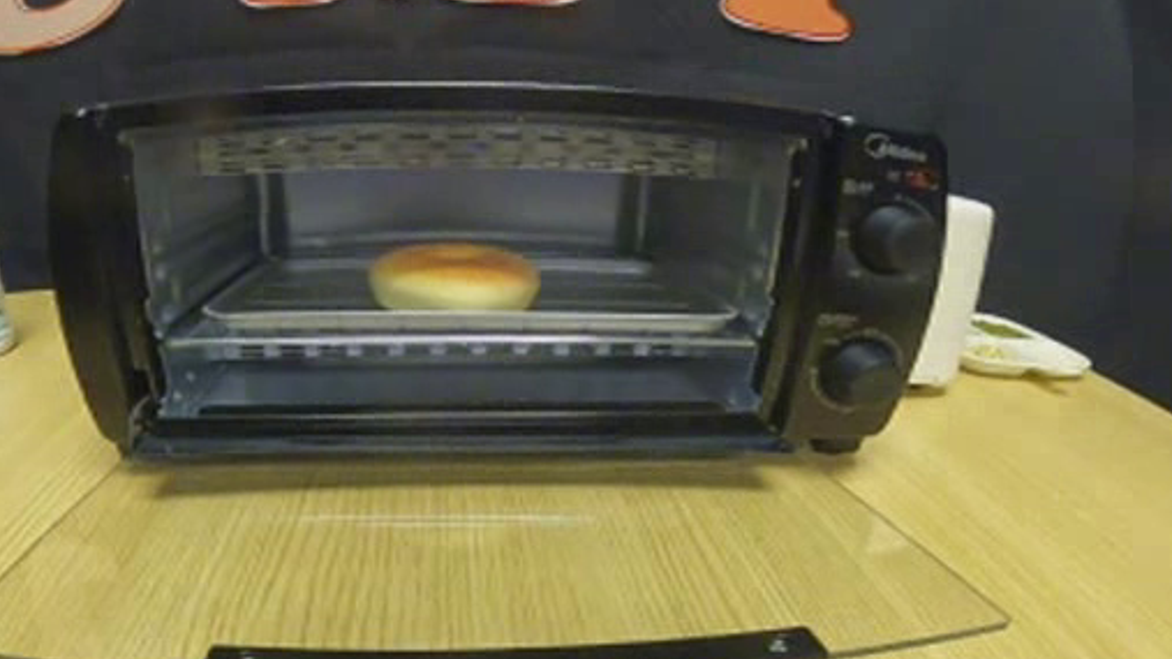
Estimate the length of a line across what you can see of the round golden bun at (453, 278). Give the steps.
True size ~ 7.8 cm
Edges: (368, 278), (539, 278)
Size in the image = 539 - 368 = 171 px
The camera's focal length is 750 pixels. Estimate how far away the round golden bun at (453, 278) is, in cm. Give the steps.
Depth = focal length * true size / size in the image = 750 * 7.8 / 171 = 34.2 cm
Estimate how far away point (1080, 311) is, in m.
0.84
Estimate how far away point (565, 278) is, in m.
0.41
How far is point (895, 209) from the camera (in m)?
0.26
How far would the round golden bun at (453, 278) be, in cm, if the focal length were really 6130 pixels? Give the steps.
Depth = focal length * true size / size in the image = 6130 * 7.8 / 171 = 279.6 cm
